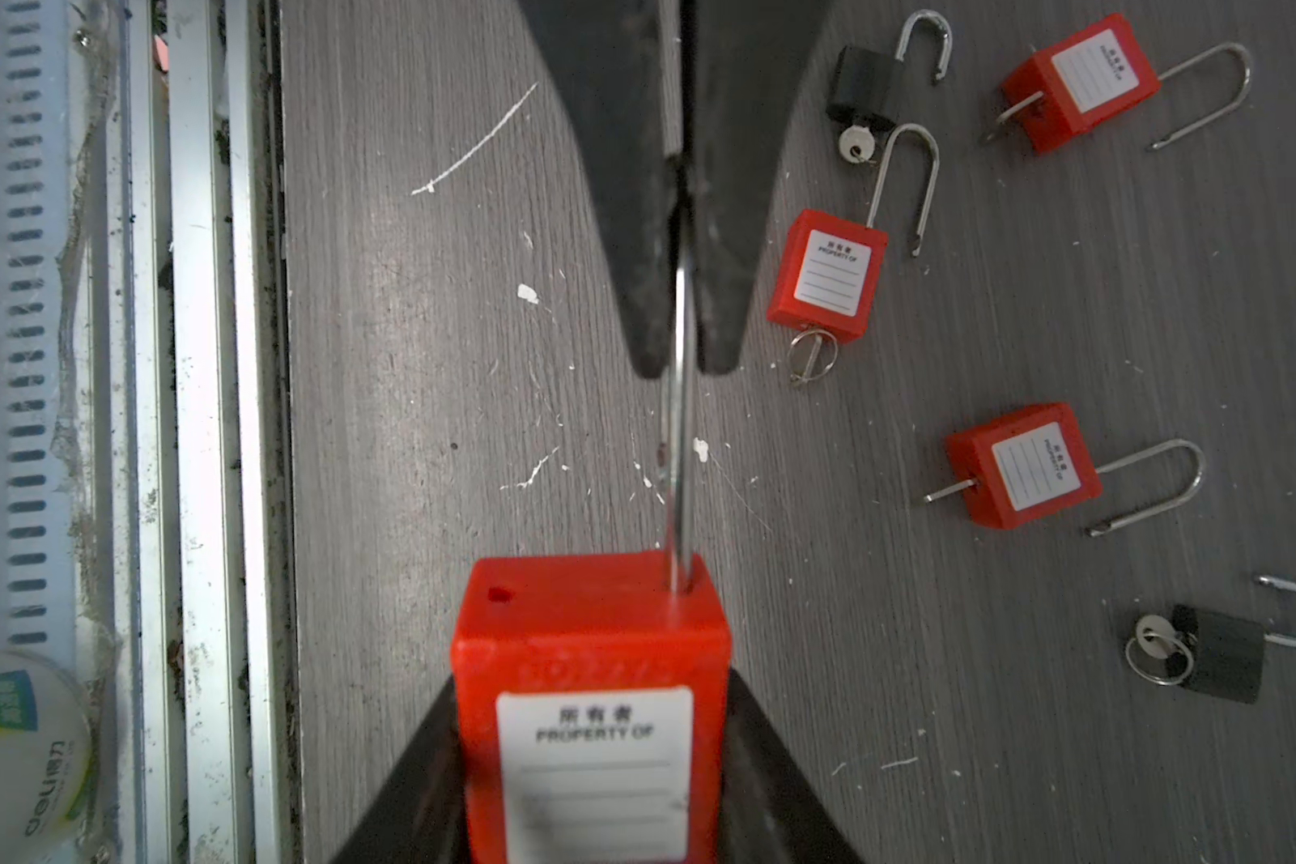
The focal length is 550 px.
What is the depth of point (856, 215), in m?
0.26
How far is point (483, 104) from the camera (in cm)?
26.9
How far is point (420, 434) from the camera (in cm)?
25.7
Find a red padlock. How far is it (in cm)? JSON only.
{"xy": [830, 268], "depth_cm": 23.6}
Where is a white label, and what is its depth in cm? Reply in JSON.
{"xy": [592, 751], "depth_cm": 7.5}
